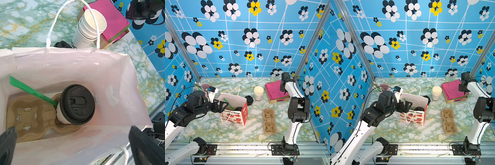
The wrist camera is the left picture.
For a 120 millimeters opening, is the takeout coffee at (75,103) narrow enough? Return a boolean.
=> true
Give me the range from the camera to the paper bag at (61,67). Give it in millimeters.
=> roughly 210 millimeters
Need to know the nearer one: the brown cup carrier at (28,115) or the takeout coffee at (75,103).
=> the takeout coffee
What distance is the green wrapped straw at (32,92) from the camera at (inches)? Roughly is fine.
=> roughly 9 inches
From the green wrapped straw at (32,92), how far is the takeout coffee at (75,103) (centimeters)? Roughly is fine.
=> roughly 10 centimeters
